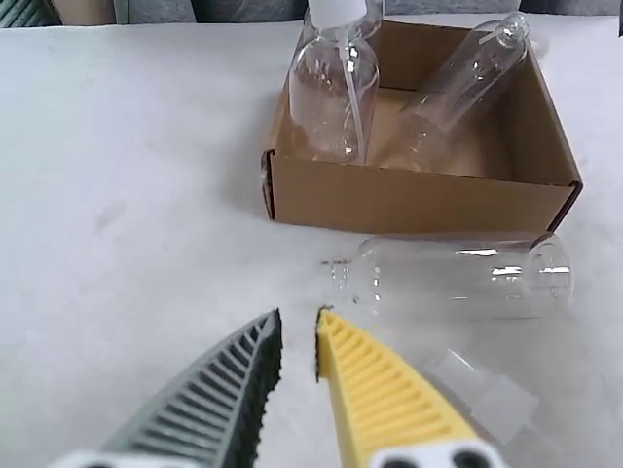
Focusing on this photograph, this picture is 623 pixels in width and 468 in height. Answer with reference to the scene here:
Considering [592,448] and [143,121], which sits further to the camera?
[143,121]

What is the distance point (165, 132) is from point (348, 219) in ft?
0.57

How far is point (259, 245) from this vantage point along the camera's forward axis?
28.0 centimetres

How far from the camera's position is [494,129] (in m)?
0.34

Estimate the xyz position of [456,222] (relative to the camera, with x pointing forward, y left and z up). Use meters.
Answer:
(0.271, -0.088, 0.008)

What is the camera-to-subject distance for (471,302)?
251 mm

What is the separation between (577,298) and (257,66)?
0.32 meters

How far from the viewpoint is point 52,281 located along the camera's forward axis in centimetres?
26.4

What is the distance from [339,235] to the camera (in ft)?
0.93

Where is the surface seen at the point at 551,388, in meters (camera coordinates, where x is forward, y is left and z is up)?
(0.221, -0.119, -0.076)

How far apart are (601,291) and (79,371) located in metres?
0.29

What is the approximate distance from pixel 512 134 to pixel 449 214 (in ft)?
0.32

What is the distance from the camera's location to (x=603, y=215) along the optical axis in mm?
290

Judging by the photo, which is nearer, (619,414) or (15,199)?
(619,414)

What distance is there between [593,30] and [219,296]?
45.9 cm

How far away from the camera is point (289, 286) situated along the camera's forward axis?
0.26 m

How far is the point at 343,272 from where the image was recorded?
0.26 m

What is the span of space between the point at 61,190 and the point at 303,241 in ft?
0.58

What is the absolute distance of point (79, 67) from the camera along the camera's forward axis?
411 mm

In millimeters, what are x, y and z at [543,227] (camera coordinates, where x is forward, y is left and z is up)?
(266, -139, 5)

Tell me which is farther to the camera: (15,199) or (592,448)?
(15,199)
